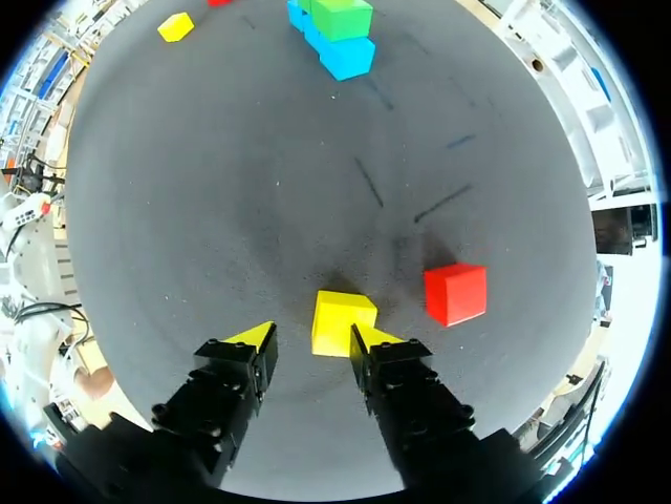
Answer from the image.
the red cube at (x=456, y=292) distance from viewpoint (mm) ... 102
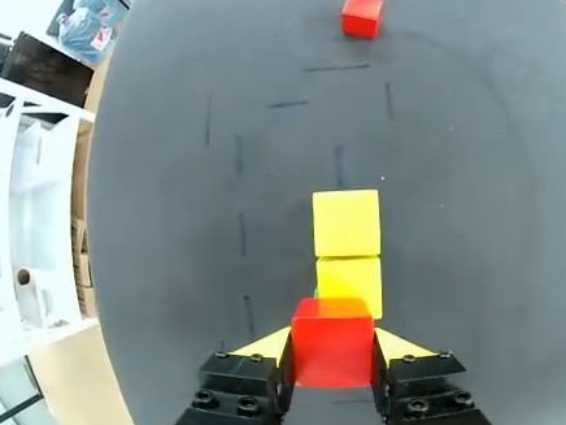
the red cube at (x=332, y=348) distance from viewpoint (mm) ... 96
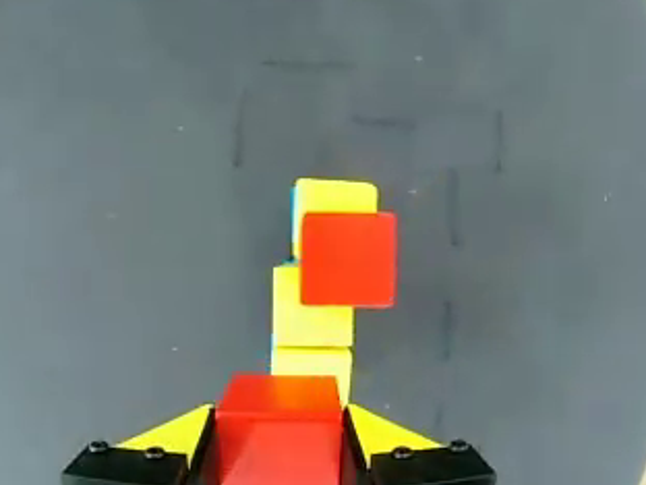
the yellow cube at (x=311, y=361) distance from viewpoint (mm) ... 164
